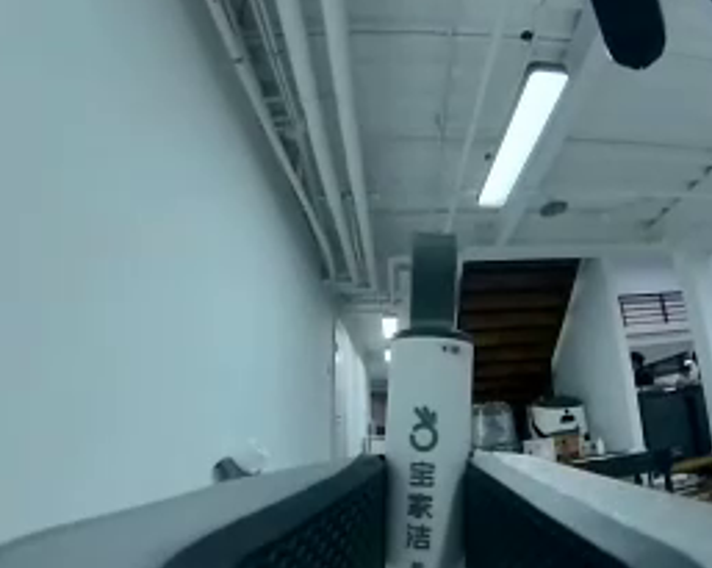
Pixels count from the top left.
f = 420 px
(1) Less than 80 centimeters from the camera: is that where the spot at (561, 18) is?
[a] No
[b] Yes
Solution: a
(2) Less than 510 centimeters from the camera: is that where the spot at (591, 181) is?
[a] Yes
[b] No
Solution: a
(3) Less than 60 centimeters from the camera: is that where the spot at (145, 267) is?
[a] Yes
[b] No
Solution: b
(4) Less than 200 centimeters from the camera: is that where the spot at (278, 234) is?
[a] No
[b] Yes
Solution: a
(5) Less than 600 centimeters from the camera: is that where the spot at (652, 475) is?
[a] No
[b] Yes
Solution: b
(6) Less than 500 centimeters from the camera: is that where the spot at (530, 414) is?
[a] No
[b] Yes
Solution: b
